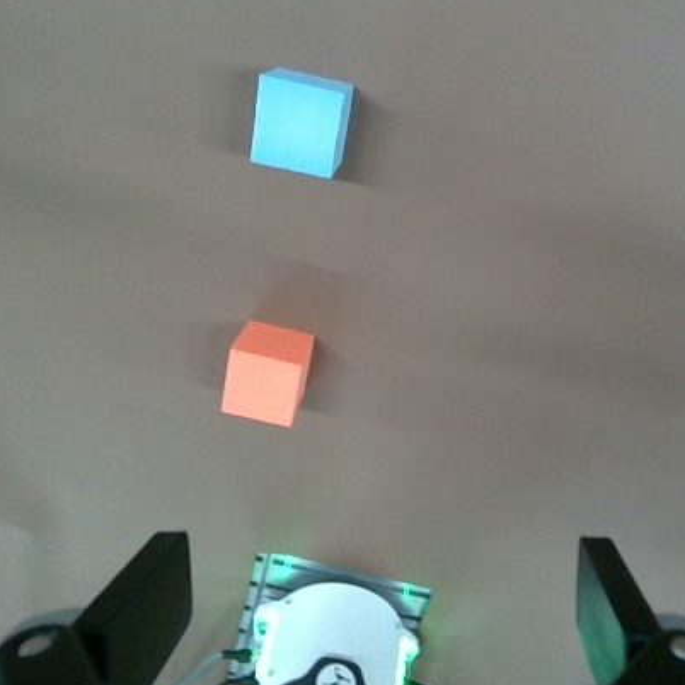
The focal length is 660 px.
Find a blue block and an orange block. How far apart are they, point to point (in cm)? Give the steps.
Blue block: at (300, 121), depth ≈ 46.1 cm
Orange block: at (270, 375), depth ≈ 54.9 cm
Offset in the image plane ≈ 19.1 cm
Depth offset = 54.9 − 46.1 = 8.8 cm
Distance = √(offset in the image plane² + depth offset²) = √(19.1² + 8.8²) = 21.0 cm
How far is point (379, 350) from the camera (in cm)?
60.4
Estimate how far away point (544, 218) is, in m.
0.551
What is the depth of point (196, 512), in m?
0.687
